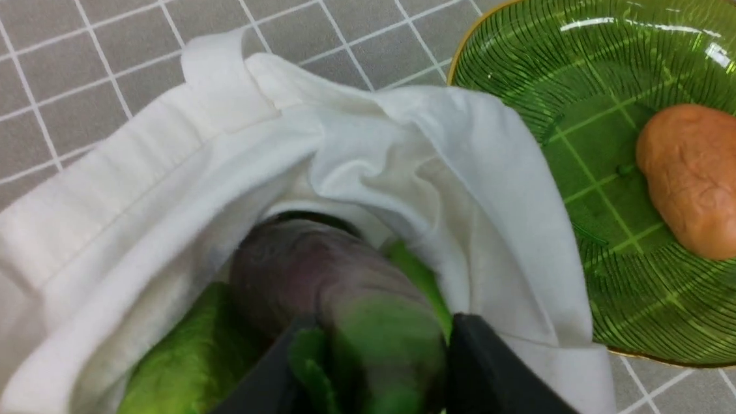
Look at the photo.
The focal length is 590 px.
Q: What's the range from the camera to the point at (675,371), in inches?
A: Depth: 13.1 inches.
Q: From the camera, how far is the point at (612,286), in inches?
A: That's 13.6 inches.
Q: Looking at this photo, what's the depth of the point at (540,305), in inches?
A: 6.4 inches from the camera.
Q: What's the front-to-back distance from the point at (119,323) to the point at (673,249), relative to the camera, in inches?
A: About 8.1 inches.
